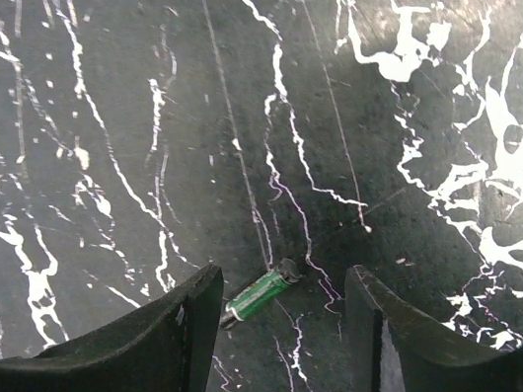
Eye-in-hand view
<question>Tell me the along-axis distance from the gripper's tips to the dark green battery. Give it in centimeters. Number only.</question>
<answer>1.2</answer>
<question>side-to-side offset of the dark green battery from fingertips
Give it in centimeters. Number only. Count right as positive.</question>
<answer>-0.1</answer>
